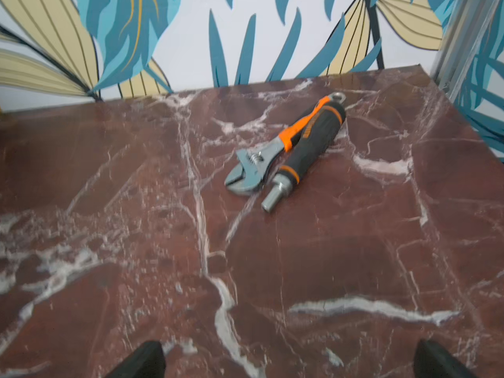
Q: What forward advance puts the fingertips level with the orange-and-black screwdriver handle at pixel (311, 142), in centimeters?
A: About 22.0 cm.
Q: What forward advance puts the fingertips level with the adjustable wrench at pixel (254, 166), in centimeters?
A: About 21.0 cm.
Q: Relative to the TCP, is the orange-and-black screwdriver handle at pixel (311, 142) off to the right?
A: Yep.
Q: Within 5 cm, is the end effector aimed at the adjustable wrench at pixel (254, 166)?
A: Yep.
